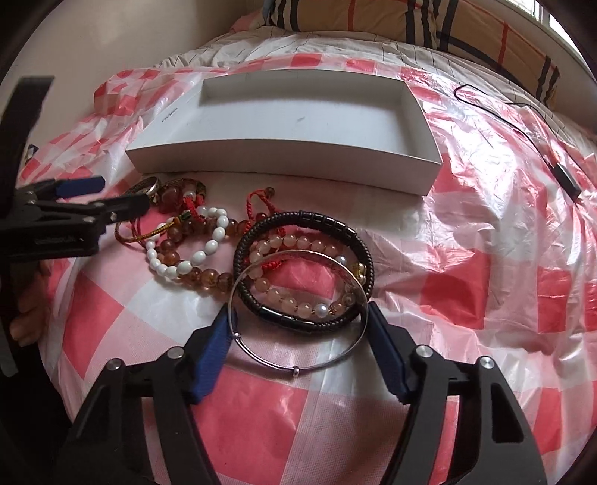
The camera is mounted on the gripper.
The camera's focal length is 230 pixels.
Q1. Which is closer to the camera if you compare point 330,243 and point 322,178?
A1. point 330,243

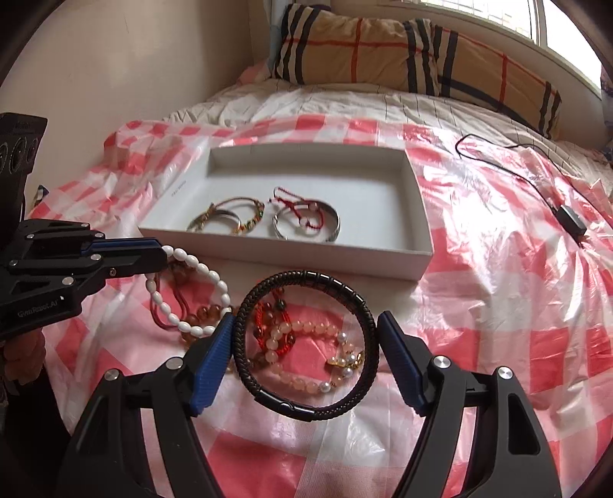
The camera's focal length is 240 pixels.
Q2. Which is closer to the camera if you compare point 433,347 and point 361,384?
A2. point 361,384

